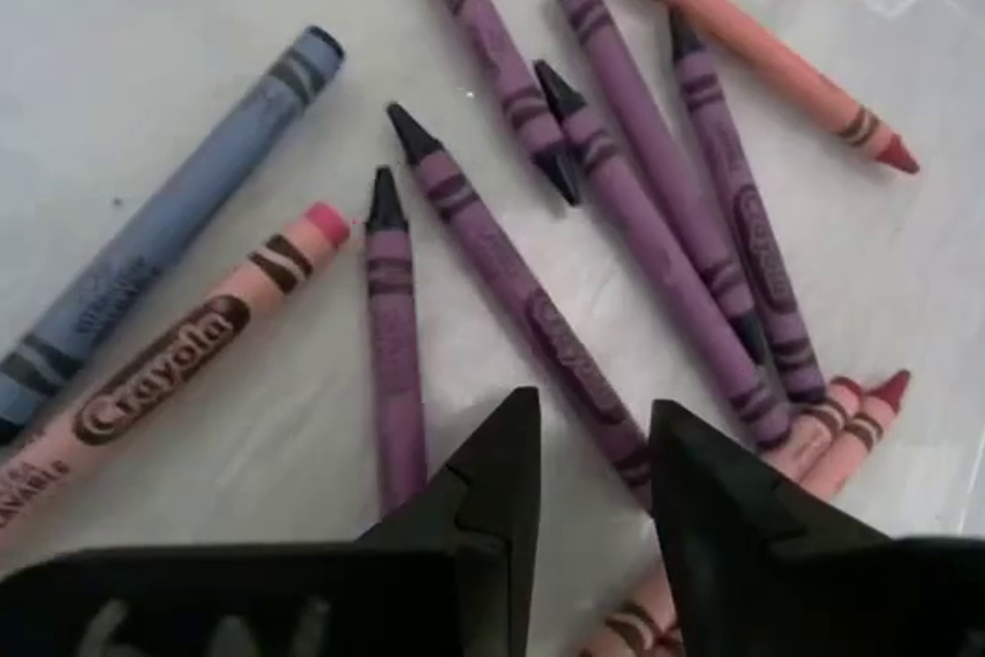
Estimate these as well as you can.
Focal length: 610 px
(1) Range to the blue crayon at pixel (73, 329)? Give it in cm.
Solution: About 9.0 cm.
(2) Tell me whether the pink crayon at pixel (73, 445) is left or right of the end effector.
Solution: Left.
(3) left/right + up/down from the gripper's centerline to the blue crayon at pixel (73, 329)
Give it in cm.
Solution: Left: 8.0 cm, up: 2.3 cm.
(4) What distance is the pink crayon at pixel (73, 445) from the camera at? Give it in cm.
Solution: About 8.7 cm.
